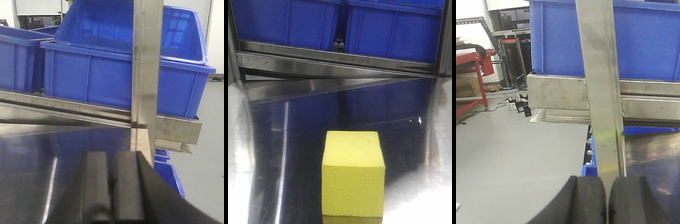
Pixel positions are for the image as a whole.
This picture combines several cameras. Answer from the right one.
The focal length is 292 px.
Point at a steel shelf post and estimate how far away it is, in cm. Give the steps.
Pixel: (600, 89)
Opposite edges: (588, 98), (620, 95)
Span in the image = sqrt((620 - 588)**2 + (98 - 95)**2) = 32 px
Actual span ~ 6.1 cm
Distance from the camera = focal length * actual span / span in the image = 292 * 6.1 / 32 = 55.7 cm
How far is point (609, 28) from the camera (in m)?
0.522
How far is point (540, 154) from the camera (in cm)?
247.0
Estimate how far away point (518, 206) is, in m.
1.787
